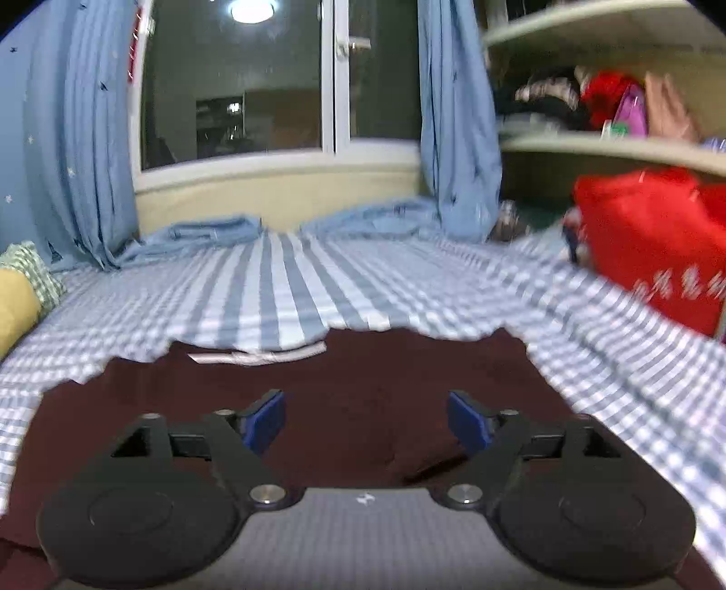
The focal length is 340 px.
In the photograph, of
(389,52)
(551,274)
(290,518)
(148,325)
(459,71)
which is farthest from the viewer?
(389,52)

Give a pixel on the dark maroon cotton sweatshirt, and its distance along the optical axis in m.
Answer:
(363, 400), 0.290 m

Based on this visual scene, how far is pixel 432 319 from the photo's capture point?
0.485 m

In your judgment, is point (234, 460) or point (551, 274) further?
point (551, 274)

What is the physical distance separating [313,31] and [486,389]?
154.4 cm

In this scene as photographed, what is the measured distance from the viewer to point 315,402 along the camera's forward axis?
0.946 feet

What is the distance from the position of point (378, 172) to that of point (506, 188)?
52.7 centimetres

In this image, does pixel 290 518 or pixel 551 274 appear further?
pixel 551 274

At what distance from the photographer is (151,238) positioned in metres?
0.984

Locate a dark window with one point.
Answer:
(236, 82)

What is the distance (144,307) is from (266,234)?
0.666 m

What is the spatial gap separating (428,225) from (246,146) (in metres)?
0.807

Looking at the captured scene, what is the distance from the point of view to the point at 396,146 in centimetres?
126.1

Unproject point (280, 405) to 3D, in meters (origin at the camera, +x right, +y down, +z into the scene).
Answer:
(-0.036, 0.038, 0.130)

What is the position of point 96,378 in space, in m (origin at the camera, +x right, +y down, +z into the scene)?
(-0.312, 0.075, 0.286)

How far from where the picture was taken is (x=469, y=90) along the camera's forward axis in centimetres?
97.8

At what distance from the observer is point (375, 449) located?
0.233 metres

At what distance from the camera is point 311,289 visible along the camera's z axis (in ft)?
2.000

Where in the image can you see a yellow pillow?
(16, 307)

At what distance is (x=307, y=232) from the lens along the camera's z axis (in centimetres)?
115.9
